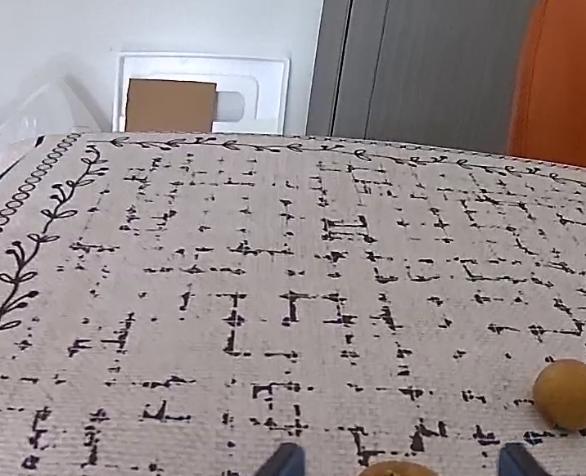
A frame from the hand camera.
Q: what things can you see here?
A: a patterned cloth-covered table, two round yellowish things, a white plastic item with a brown piece by it, a grey panel, something orange, and dark gripper tips.
Q: Please identify which of the spot at pixel (122, 68) and the spot at pixel (371, 445) is nearest the camera. Reply in plain English.
A: Looking at the spot at pixel (122, 68) and the spot at pixel (371, 445), what sits nearer the lens is the spot at pixel (371, 445).
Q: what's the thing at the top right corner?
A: a smooth orange object, maybe a chair back
Q: How far is the spot at pixel (371, 445) from the table at (166, 298) (cm)? A rough figure will do. Reply in plain English.
A: The table at (166, 298) lies at a distance from the spot at pixel (371, 445) of about 11 cm.
Q: Which is farther away in this picture, the spot at pixel (535, 437) or the table at (166, 298)? Reply in plain English.
A: Between the spot at pixel (535, 437) and the table at (166, 298), the greater distance from the camera belongs to the table at (166, 298).
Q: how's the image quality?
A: it's evenly lit but a bit soft and grainy.
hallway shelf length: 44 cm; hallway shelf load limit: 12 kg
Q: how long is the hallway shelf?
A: the hallway shelf is 44 cm long.
Q: Between the spot at pixel (122, 68) and the spot at pixel (564, 281), what's the distance (cm)? A rough figure will do. Reply in plain English.
A: The 3D distance between the spot at pixel (122, 68) and the spot at pixel (564, 281) comes to 151 cm.
